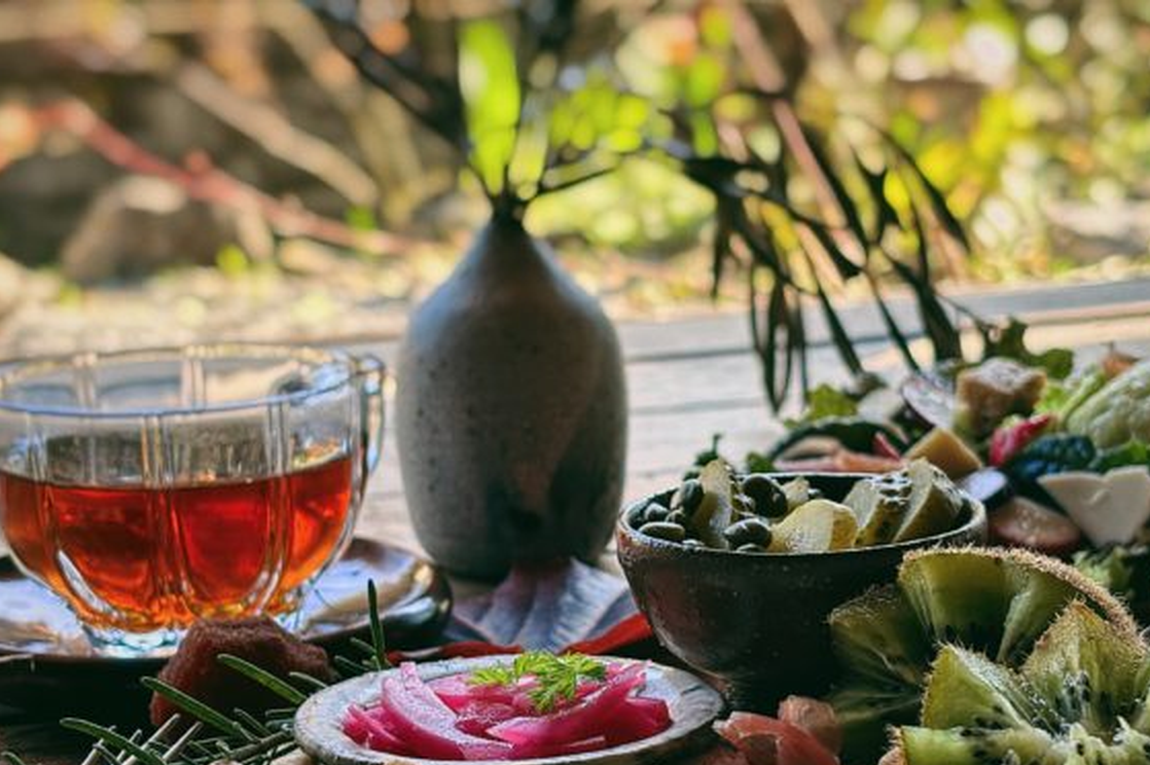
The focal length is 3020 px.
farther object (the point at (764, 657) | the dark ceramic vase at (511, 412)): dark ceramic vase at (511, 412)
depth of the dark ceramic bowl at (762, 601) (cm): 61.6
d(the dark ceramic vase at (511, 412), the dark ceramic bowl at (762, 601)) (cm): 20.5
